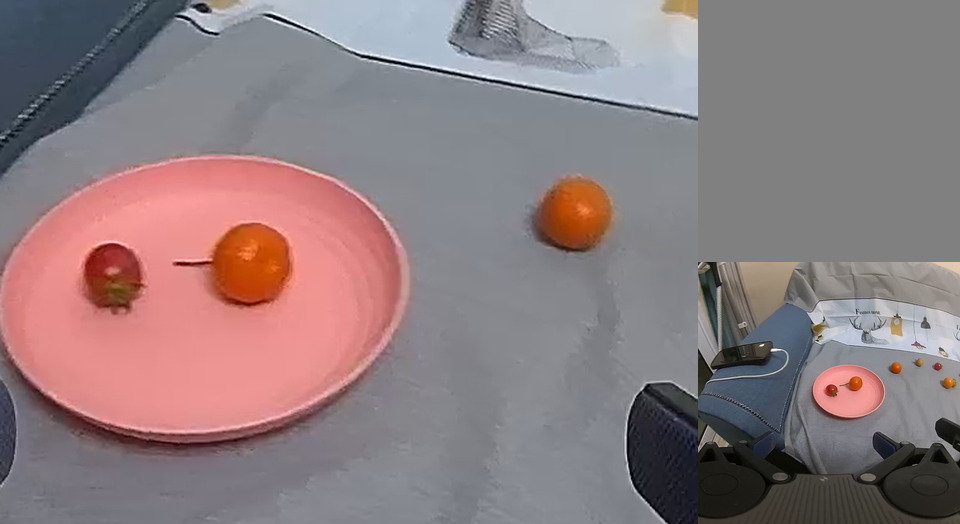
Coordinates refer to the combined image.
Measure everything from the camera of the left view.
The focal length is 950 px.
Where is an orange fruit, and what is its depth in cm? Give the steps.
Location: (253, 262)
Edge pixels: (251, 223), (251, 307)
Apparent span = 307 - 223 = 84 px
Physical span: about 4.1 cm
Distance from the camera = focal length * physical span / apparent span = 950 * 4.1 / 84 = 46.4 cm
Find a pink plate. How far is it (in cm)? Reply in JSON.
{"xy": [305, 379], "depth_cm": 42.6}
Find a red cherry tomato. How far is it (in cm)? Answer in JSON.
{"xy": [110, 272], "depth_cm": 45.8}
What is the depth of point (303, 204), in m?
0.519
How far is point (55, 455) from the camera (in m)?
0.394
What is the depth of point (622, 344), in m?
0.442
